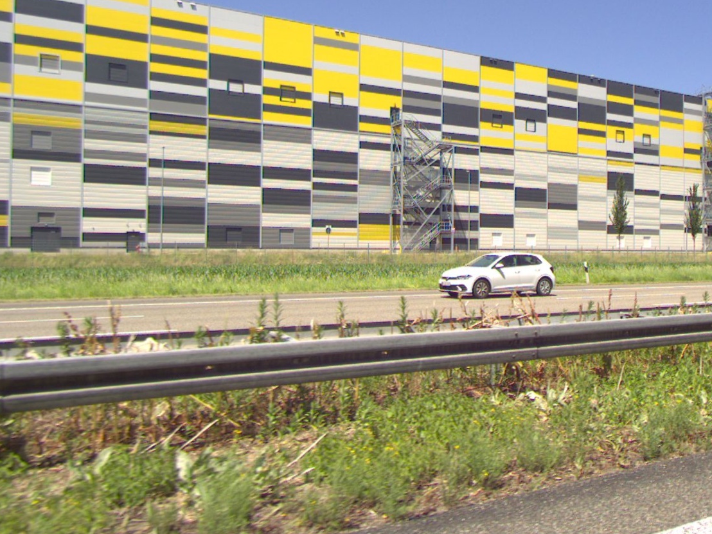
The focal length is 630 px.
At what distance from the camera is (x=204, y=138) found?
249 ft

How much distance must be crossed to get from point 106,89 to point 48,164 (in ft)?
32.3

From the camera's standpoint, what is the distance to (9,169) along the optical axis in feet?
225

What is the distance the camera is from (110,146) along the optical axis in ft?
236

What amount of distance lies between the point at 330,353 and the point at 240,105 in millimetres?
76256

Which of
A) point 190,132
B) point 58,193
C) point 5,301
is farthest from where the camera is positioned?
point 190,132

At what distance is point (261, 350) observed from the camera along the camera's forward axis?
4584mm

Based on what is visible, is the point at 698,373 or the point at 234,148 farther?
the point at 234,148

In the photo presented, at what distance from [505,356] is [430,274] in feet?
90.2

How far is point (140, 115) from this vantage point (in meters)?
73.0

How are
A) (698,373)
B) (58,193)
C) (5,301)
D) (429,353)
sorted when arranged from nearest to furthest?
(429,353)
(698,373)
(5,301)
(58,193)

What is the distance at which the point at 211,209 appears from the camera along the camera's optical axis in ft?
251

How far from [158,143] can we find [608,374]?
242 ft

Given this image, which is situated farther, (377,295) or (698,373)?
(377,295)

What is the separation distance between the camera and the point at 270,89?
258ft

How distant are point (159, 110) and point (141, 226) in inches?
503

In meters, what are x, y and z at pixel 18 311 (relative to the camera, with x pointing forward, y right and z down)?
(15.00, -7.37, 0.92)

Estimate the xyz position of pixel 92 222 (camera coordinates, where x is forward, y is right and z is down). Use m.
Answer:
(71.73, -28.02, -4.72)

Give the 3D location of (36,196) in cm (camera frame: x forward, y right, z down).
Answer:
(6958, -3285, -711)

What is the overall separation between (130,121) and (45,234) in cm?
1451

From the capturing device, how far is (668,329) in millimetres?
6355

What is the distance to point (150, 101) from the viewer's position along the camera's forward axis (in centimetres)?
7350

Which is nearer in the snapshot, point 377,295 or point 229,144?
point 377,295
